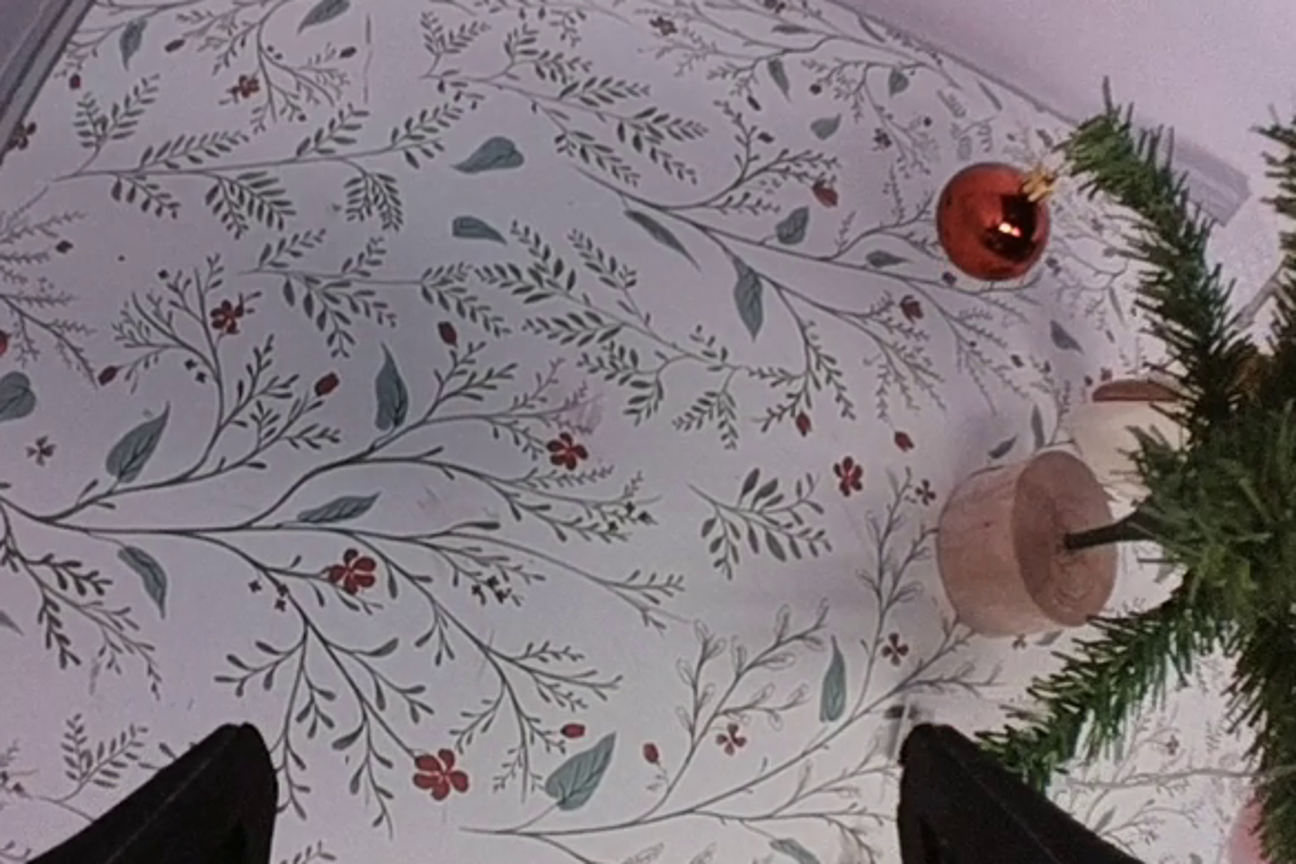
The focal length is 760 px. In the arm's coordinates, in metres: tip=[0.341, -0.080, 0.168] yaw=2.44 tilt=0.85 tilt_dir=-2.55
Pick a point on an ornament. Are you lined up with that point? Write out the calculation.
Ornament: at (991, 218)
Spot straight below the gripper: (444, 708)
Error right in the picture: about 0.175 m
Error up in the picture: about 0.165 m
Picture right, in the arm's axes = (cos(yaw), sin(yaw)) = (cos(2.44), sin(2.44)) = (-0.764, 0.645)
Picture up, in the arm's axes = (-sin(yaw), cos(yaw)) = (-0.645, -0.764)
Move = error right * picture right + error up * picture up = 0.175 * (-0.764, 0.645) + 0.165 * (-0.645, -0.764) = (-0.240, -0.013) m
Goal = tip + move = (0.341, -0.080) + (-0.240, -0.013) = (0.101, -0.093) m
Distance to move = sqrt((-0.240)^2 + (-0.013)^2) = 0.240 m
Lined up (within 0.02 m)? 0.240 >= 0.02, so no
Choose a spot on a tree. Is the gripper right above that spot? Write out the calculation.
Tree: at (1217, 510)
Spot straight below the gripper: (444, 708)
Error right in the picture: about 0.207 m
Error up in the picture: about 0.044 m
Picture right, in the arm's axes = (cos(yaw), sin(yaw)) = (cos(2.44), sin(2.44)) = (-0.764, 0.645)
Picture up, in the arm's axes = (-sin(yaw), cos(yaw)) = (-0.645, -0.764)
Move = error right * picture right + error up * picture up = 0.207 * (-0.764, 0.645) + 0.044 * (-0.645, -0.764) = (-0.187, 0.100) m
Goal = tip + move = (0.341, -0.080) + (-0.187, 0.100) = (0.154, 0.020) m
Distance to move = sqrt((-0.187)^2 + 0.100^2) = 0.212 m
Lined up (within 0.02 m)? 0.212 >= 0.02, so no
